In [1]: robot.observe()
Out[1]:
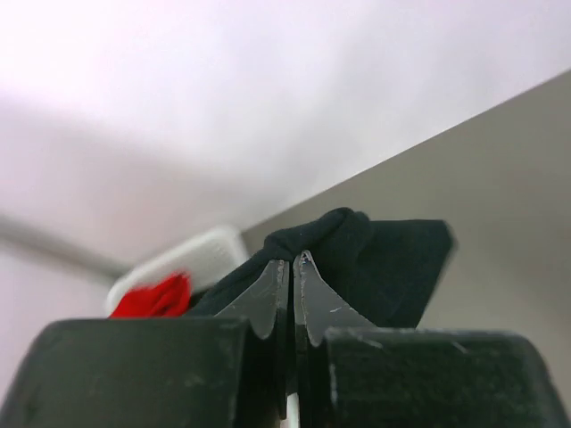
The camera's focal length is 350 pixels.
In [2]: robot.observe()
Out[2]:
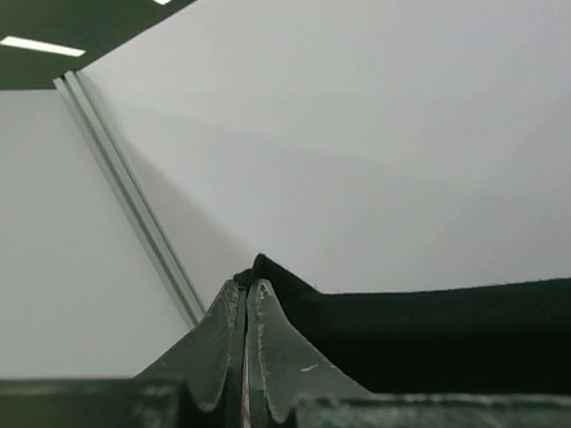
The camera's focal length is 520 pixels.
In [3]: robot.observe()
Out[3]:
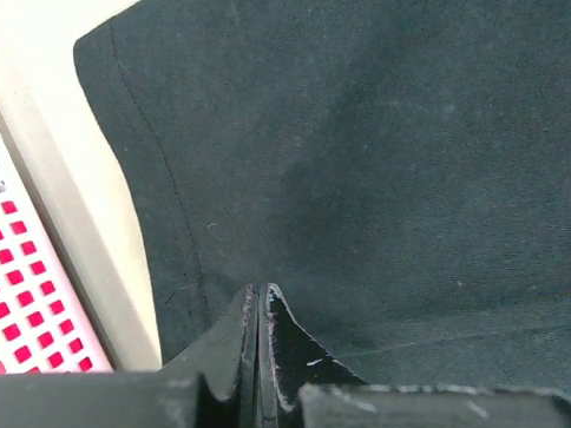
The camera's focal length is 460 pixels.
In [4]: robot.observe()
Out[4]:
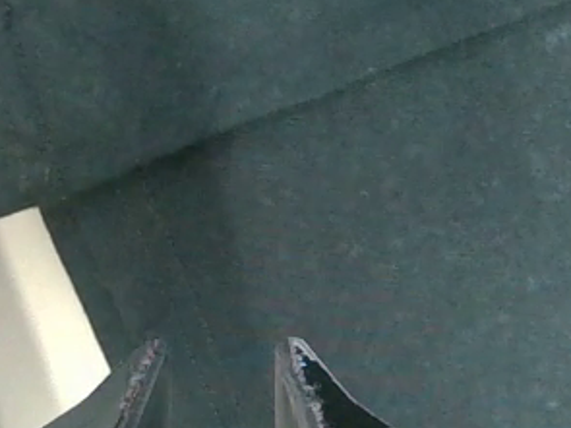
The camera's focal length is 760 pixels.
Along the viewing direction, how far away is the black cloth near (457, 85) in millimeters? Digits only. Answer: 165
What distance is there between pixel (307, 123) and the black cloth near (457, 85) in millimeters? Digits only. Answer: 33
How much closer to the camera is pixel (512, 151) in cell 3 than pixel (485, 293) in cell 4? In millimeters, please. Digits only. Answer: 53
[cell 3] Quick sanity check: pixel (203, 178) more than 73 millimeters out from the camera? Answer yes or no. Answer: Yes
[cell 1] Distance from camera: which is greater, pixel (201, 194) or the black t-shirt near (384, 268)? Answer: pixel (201, 194)
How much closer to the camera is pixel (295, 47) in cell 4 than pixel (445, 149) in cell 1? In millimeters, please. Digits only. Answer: 465
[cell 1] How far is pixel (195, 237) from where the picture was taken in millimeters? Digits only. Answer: 667
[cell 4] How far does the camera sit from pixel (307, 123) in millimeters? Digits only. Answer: 173
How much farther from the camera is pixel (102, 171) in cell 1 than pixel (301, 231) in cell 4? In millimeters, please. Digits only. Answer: 289
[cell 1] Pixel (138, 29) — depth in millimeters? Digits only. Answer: 344
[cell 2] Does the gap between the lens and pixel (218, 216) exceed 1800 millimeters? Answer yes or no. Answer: No
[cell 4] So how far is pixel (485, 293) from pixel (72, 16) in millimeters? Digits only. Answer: 113
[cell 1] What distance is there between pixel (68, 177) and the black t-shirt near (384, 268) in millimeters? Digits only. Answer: 450
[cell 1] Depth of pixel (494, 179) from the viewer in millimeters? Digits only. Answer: 580
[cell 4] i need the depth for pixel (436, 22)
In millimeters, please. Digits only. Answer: 162
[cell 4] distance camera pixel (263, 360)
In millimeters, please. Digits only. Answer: 192
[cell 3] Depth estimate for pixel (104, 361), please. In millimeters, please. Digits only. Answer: 227
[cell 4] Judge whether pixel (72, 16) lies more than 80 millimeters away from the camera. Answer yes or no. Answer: Yes
